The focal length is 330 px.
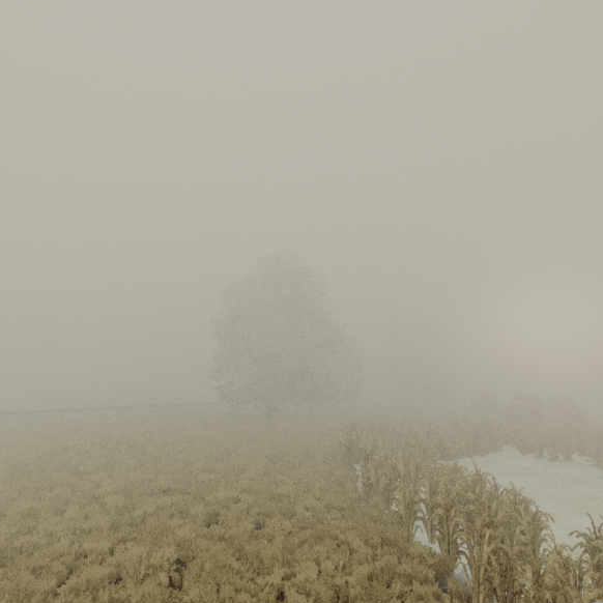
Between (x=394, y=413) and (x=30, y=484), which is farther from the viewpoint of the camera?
(x=394, y=413)

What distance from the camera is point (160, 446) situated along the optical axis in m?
20.4

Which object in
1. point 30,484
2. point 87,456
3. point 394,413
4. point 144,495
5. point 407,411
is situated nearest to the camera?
point 144,495

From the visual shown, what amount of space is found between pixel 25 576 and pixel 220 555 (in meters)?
3.91

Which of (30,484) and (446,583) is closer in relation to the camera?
(446,583)

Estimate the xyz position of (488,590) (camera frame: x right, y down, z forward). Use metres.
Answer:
(3.93, 6.09, 7.04)

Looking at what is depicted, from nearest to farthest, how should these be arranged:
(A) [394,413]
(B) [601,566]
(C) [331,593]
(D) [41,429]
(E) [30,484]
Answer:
(C) [331,593] → (B) [601,566] → (E) [30,484] → (D) [41,429] → (A) [394,413]

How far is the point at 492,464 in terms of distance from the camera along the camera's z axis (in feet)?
72.2

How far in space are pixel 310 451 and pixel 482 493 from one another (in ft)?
34.7

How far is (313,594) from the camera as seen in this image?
6.68 metres

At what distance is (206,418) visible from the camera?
3194 cm

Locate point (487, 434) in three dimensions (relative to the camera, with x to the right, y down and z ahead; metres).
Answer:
(13.38, 9.68, 24.06)

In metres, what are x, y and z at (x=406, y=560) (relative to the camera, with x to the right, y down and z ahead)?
(2.62, 6.48, 8.33)

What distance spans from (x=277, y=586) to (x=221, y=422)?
24.8 meters

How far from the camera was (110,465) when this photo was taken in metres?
14.9

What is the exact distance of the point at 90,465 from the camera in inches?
582

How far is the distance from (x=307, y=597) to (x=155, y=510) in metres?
5.98

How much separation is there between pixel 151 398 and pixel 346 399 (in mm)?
34319

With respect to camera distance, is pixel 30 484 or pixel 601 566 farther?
pixel 30 484

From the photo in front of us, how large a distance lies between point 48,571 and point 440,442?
20323mm
